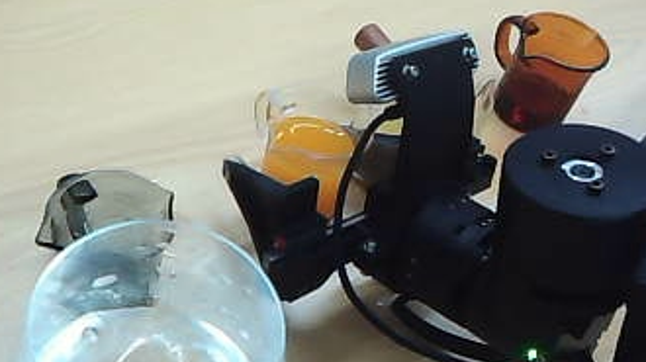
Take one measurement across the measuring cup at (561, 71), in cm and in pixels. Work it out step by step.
Actual size ~ 5.7 cm
Opposite edges: (504, 71), (596, 71)
Size in the image = 596 - 504 = 92 px
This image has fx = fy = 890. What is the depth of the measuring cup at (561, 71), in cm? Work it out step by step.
Distance from the camera = focal length * actual size / size in the image = 890 * 5.7 / 92 = 55.1 cm
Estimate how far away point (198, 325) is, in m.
0.254
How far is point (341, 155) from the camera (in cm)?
48.8
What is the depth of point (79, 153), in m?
0.519
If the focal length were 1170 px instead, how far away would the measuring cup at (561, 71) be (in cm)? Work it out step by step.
Distance from the camera = focal length * actual size / size in the image = 1170 * 5.7 / 92 = 72.5 cm
